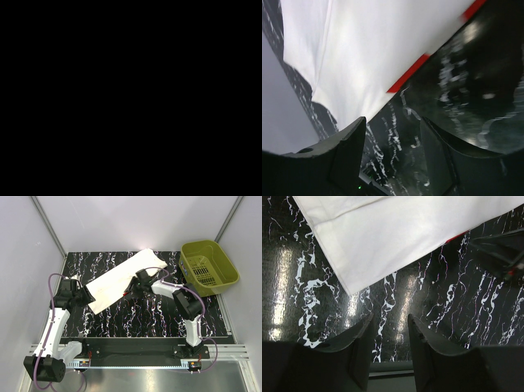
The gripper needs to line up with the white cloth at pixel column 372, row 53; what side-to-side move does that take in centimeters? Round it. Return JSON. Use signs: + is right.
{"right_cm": -2}
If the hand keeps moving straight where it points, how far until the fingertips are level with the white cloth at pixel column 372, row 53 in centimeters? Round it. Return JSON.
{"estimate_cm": 7}
